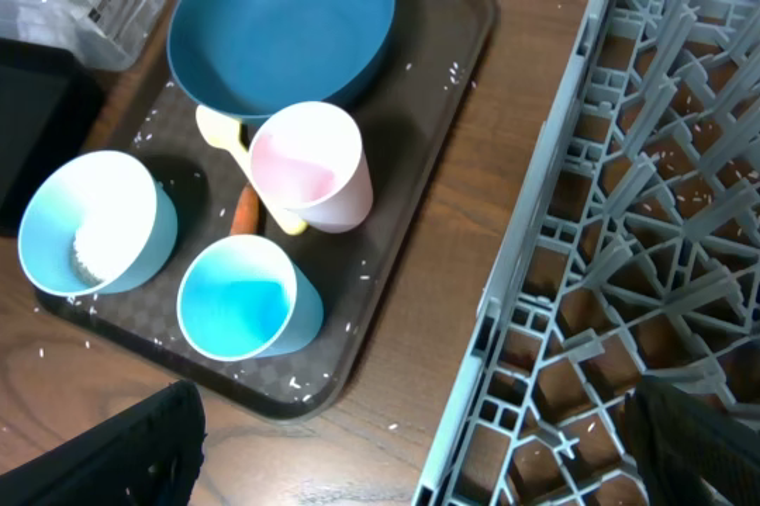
Query: If a push sent the light blue cup seen at column 103, row 184 sliding away from the pink cup seen at column 308, row 162, which direction would it head from the camera's viewpoint, left or right?
Result: left
Query: Which half, bottom or top, does the light blue cup seen at column 103, row 184 occupy after the frame is given a three-quarter turn anticlockwise?
Result: top
